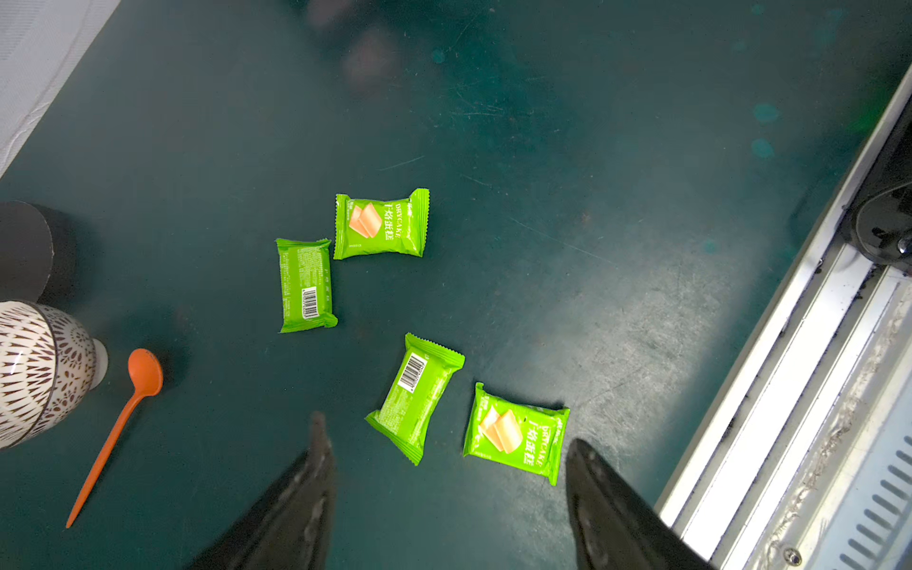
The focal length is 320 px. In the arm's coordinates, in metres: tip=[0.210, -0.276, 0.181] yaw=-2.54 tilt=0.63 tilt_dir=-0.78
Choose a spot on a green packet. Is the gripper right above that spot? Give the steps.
Green packet: pixel (400, 420)
Where the gripper would land: (480, 373)
Error right in the picture ≈ -0.062 m
Error up in the picture ≈ -0.032 m
Picture right, in the arm's axes = (cos(yaw), sin(yaw)) = (cos(-2.54), sin(-2.54)) = (-0.824, -0.566)
Picture up, in the arm's axes = (-sin(yaw), cos(yaw)) = (0.566, -0.824)
Move = error right × picture right + error up × picture up = -0.062 × (-0.824, -0.566) + (-0.032) × (0.566, -0.824) = (0.033, 0.061) m
New position = tip + move = (0.210, -0.276) + (0.033, 0.061) = (0.243, -0.215) m
Length of the move = √(0.033² + 0.061²) = 0.069 m
Lined up (within 0.02 m)? 0.069 ≥ 0.02, so no
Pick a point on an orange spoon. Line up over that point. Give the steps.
Orange spoon: pixel (147, 376)
Where the gripper would land: (480, 373)
Error right in the picture ≈ -0.300 m
Error up in the picture ≈ -0.005 m
Picture right, in the arm's axes = (cos(yaw), sin(yaw)) = (cos(-2.54), sin(-2.54)) = (-0.824, -0.566)
Picture up, in the arm's axes = (-sin(yaw), cos(yaw)) = (0.566, -0.824)
Move = error right × picture right + error up × picture up = -0.300 × (-0.824, -0.566) + (-0.005) × (0.566, -0.824) = (0.244, 0.174) m
New position = tip + move = (0.210, -0.276) + (0.244, 0.174) = (0.454, -0.102) m
Length of the move = √(0.244² + 0.174²) = 0.300 m
Already lined up (within 0.02 m)? 0.300 ≥ 0.02, so no
